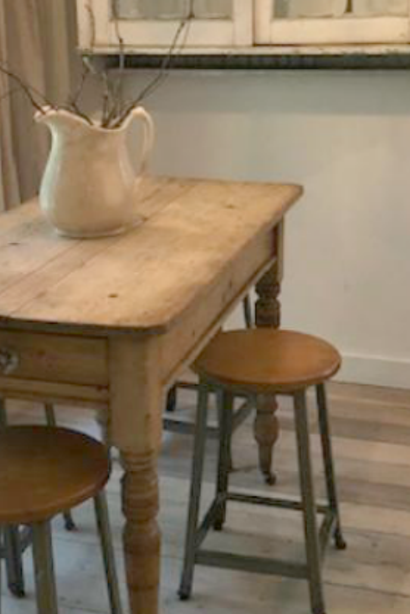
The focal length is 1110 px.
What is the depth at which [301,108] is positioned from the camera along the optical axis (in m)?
3.81

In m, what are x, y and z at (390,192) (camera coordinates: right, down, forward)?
(0.63, -0.39, 3.81)

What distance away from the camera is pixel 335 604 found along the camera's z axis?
2.73 metres

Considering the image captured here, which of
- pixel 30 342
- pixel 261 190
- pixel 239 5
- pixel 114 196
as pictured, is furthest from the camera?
pixel 239 5

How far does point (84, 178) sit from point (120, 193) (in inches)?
3.7

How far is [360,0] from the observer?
11.4 ft

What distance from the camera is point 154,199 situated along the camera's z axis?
9.23ft

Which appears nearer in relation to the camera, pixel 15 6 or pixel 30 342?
pixel 30 342

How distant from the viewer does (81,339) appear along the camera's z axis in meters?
2.01

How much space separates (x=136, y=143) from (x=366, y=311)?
39.5 inches

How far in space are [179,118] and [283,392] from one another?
1613 millimetres

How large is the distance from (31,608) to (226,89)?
194 cm

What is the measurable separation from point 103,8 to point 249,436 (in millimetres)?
1482

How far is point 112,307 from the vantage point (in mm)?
2014

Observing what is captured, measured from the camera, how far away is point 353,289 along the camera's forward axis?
13.0 ft

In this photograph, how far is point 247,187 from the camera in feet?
9.60

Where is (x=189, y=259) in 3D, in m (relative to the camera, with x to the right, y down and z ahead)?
(-0.03, -0.10, 2.29)

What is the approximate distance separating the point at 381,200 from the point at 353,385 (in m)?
0.67

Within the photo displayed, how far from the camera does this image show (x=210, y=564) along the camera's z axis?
8.82 ft

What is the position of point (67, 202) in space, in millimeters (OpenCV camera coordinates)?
(-303, -230, 2423)

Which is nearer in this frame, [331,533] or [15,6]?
[331,533]

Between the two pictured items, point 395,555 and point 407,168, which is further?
point 407,168

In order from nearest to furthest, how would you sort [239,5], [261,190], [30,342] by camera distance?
[30,342] < [261,190] < [239,5]
